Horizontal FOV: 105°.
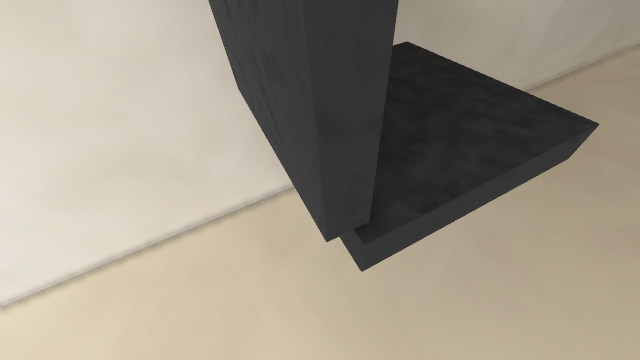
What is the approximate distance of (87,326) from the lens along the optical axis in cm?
74.2

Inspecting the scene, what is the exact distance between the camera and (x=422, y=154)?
38.9 cm

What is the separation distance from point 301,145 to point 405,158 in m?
0.23

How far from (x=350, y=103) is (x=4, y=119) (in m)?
0.77

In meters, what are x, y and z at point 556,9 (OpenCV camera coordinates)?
(1.040, -0.750, 1.082)

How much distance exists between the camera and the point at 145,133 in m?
0.66

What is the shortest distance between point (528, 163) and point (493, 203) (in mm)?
663

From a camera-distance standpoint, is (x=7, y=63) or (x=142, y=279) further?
(x=142, y=279)

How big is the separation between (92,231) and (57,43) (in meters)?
0.56

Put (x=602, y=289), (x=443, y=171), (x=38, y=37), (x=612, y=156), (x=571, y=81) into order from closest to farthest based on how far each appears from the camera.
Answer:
(x=443, y=171)
(x=38, y=37)
(x=602, y=289)
(x=612, y=156)
(x=571, y=81)

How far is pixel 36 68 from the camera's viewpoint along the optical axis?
1.607 feet

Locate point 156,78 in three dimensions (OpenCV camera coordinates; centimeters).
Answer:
(-39.2, -24.3, 59.0)

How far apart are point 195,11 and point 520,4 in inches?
46.71

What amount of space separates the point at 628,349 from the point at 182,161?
4.238 ft

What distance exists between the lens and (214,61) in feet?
2.04

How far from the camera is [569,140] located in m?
0.39

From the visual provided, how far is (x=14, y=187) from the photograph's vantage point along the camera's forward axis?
60.4 centimetres

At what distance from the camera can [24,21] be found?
17.52 inches

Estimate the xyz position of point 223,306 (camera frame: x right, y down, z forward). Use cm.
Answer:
(-29.5, 38.7, 75.2)

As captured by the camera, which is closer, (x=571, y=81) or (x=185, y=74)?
(x=185, y=74)

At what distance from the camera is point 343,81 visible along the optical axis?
0.505ft

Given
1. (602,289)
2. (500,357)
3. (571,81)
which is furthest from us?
(571,81)

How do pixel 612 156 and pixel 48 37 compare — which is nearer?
pixel 48 37
